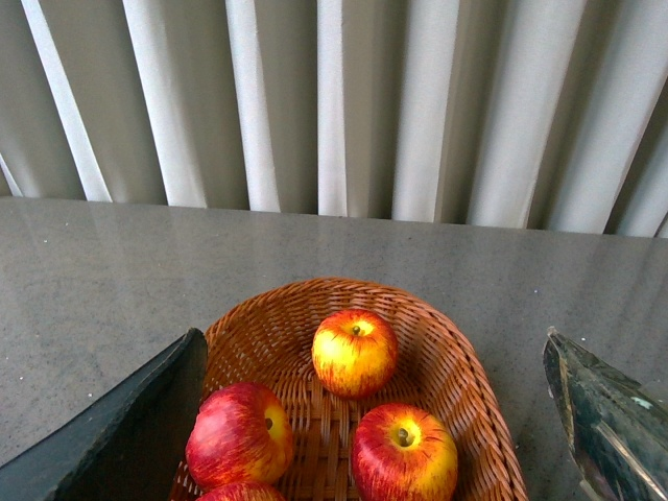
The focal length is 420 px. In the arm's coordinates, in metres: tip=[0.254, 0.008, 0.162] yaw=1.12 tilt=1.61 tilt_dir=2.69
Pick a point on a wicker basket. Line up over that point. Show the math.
Wicker basket: at (261, 341)
Where the gripper would land: below the image
Error right in the image: about -0.071 m
Error up in the image: about 0.237 m
Image right, in the arm's axes = (cos(yaw), sin(yaw)) = (cos(1.12), sin(1.12)) = (0.436, 0.900)
Image up, in the arm's axes = (-sin(yaw), cos(yaw)) = (-0.900, 0.436)
Move = error right * image right + error up * image up = -0.071 * (0.436, 0.900) + 0.237 * (-0.900, 0.436) = (-0.244, 0.039) m
Target = tip + move = (0.254, 0.008) + (-0.244, 0.039) = (0.010, 0.047) m
Length of the move = sqrt((-0.244)^2 + 0.039^2) = 0.247 m
Lined up to begin with (within 0.02 m)? 0.247 >= 0.02, so no
